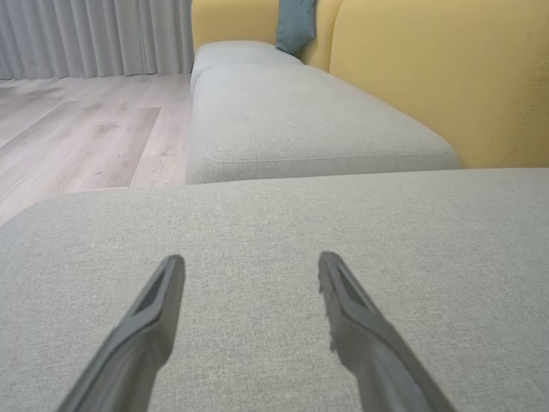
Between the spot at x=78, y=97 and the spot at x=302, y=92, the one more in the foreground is the spot at x=302, y=92.
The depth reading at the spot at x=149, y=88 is 9.5 ft.
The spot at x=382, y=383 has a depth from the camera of 0.2 ft.
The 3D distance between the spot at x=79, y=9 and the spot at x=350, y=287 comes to 13.1 ft.
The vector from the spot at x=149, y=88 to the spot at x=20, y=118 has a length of 3.5 ft.
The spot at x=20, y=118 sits 6.8 ft from the camera.
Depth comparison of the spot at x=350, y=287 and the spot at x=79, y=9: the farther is the spot at x=79, y=9.
